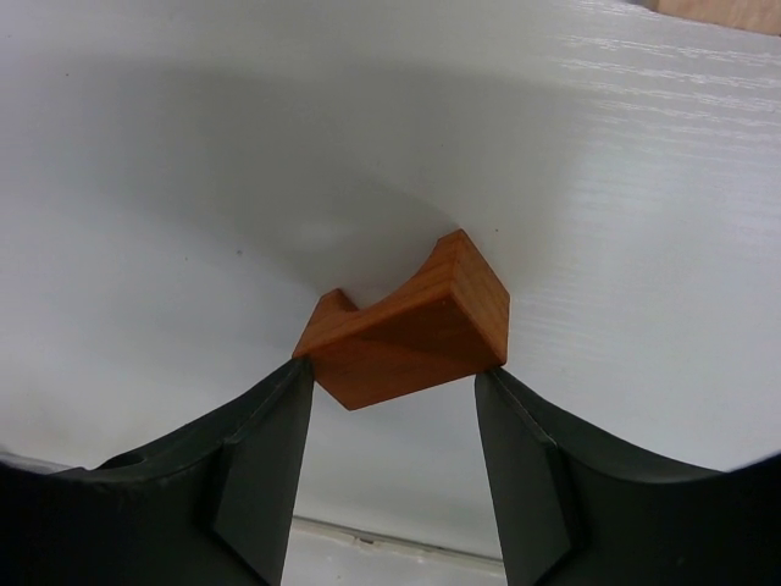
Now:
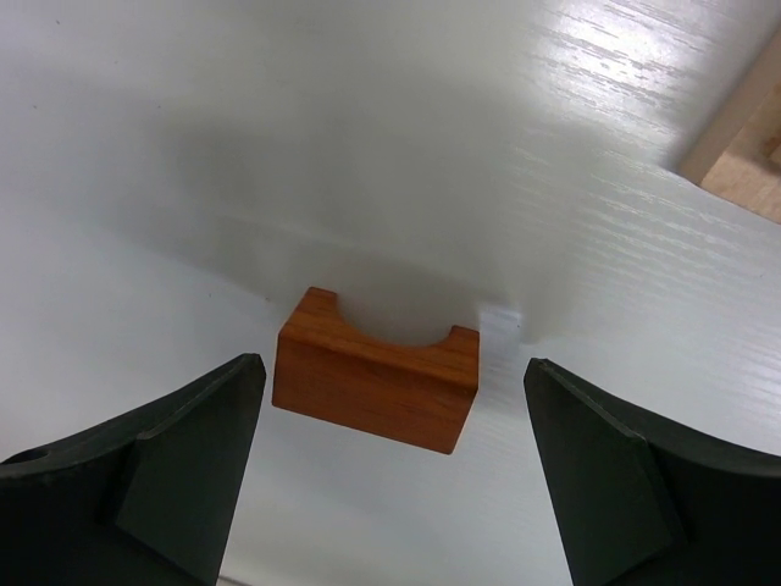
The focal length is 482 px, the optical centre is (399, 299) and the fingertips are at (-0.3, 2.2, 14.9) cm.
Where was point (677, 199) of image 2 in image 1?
[647, 38]
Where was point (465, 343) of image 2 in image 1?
[444, 252]
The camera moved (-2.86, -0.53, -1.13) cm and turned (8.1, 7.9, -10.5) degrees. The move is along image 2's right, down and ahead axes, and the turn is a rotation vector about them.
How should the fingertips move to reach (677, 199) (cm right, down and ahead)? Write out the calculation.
Match in image 1: (647, 38)
Lens distortion: small
With the camera's turn undone = (647, 38) rotated by (-8.1, -7.9, 10.5) degrees = (589, 170)
Parallax in x = 589 - 677 = -88 px
Pixels from centre = 589 - 399 = 190 px
Depth = (focal length × move right - pixels from centre × move ahead) / parallax = (482 × (-2.86) - 190 × (-1.13)) / (-88) = (-1378.52 - (-214.7)) / (-88) = -1163.82 / (-88) = 13.2 cm
Right of the camera = (x - centre x) × depth / focal length = (677 - 399) × 13.2 / 482 = 7.6 cm
Down from the camera = (y - centre y) × depth / focal length = (199 - 299) × 13.2 / 482 = -2.7 cm
Offset = (right, down, depth) - fingertips = (7.6, -2.7, 13.2) - (-0.3, 2.2, 14.9) = (7.9, -4.9, -1.7) cm
Between the fingers? no
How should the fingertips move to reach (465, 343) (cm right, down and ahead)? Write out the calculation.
Match in image 1: (444, 252)
Lens distortion: small
With the camera's turn undone = (444, 252) rotated by (-8.1, -7.9, 10.5) degrees = (379, 323)
Parallax in x = 379 - 465 = -86 px
Pixels from centre = 379 - 399 = -20 px
Depth = (focal length × move right - pixels from centre × move ahead) / parallax = (482 × (-2.86) - (-20) × (-1.13)) / (-86) = (-1378.52 - 22.6) / (-86) = -1401.12 / (-86) = 16.3 cm
Right of the camera = (x - centre x) × depth / focal length = (465 - 399) × 16.3 / 482 = 2.2 cm
Down from the camera = (y - centre y) × depth / focal length = (343 - 299) × 16.3 / 482 = 1.5 cm
Offset = (right, down, depth) - fingertips = (2.2, 1.5, 16.3) - (-0.3, 2.2, 14.9) = (2.5, -0.7, 1.4) cm
Between the fingers? maybe
